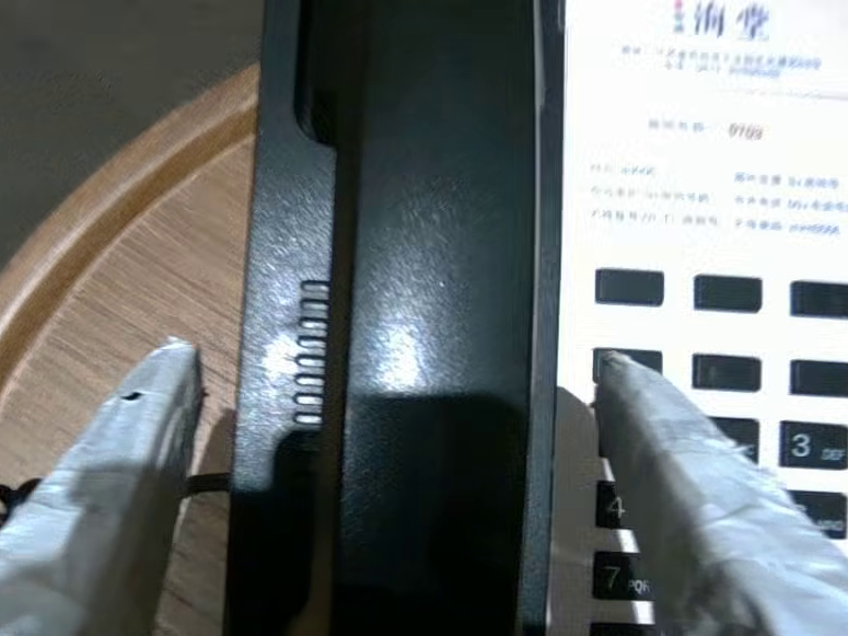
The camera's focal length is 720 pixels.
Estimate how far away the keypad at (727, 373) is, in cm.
15.9
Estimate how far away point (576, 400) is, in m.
0.163
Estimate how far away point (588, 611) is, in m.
0.162
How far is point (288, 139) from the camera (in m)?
0.156
